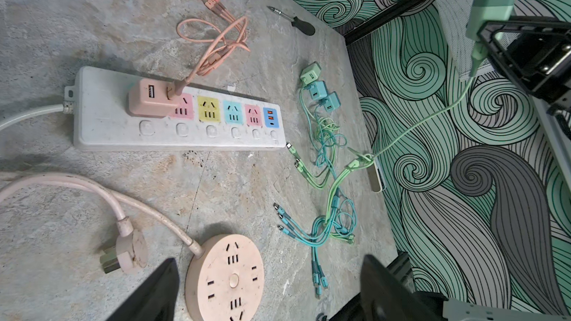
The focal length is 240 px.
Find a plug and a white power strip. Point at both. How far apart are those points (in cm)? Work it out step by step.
Plug: at (150, 103), depth ≈ 23.8 cm
White power strip: at (217, 120), depth ≈ 34.3 cm
Gap across the image ≈ 4.4 cm
Depth gap = 34.3 - 23.8 = 10.5 cm
Total distance = √(gap across the image² + depth gap²) = √(4.4² + 10.5²) = 11.4 cm
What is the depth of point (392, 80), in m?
0.83
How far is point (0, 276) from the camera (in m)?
0.19
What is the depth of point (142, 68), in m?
0.32
